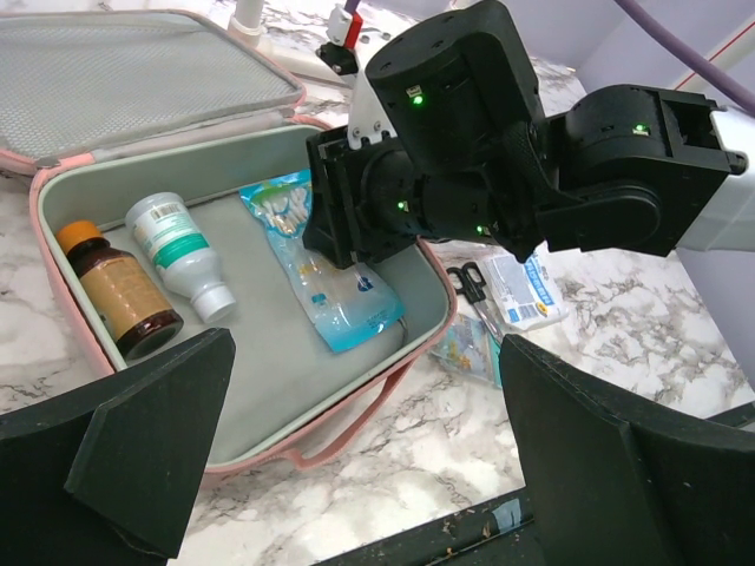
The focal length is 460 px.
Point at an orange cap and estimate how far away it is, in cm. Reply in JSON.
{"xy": [83, 230], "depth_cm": 31.7}
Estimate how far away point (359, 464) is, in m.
0.38
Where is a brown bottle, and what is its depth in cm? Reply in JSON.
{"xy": [139, 318], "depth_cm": 30.1}
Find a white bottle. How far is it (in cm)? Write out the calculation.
Pixel: (158, 221)
Endpoints: (145, 198), (221, 316)
Size in pixels = √((221 - 145)² + (316 - 198)²) = 140 px
Physical size ≈ 10.3 cm
Depth = focal length × physical size / size in pixels = 460 × 10.3 / 140 = 33.8 cm
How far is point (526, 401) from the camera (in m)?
0.12
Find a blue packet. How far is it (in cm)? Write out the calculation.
Pixel: (349, 303)
Endpoints: (271, 180), (372, 336)
Size in pixels = √((372 - 271)² + (336 - 180)²) = 186 px
Physical size ≈ 17.6 cm
Depth = focal length × physical size / size in pixels = 460 × 17.6 / 186 = 43.5 cm
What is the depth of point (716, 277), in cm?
77.1
